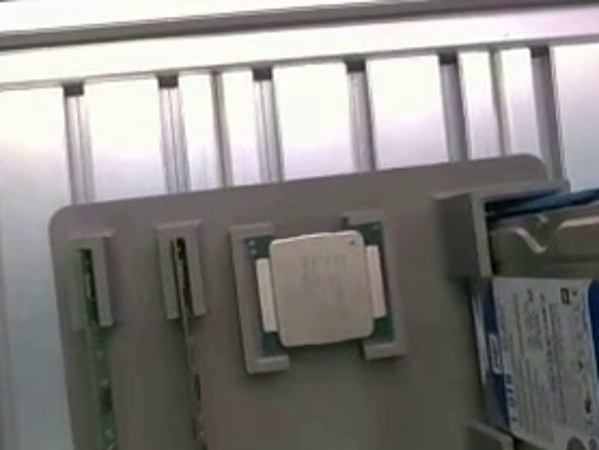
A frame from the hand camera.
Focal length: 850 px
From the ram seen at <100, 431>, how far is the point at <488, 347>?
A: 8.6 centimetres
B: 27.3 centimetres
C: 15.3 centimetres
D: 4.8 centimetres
C

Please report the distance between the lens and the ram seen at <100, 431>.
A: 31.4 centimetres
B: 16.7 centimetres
A

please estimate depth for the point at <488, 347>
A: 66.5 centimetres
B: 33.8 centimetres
B

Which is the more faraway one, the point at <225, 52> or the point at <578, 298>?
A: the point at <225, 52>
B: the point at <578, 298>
A

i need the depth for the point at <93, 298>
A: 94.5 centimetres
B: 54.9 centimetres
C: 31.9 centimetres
C

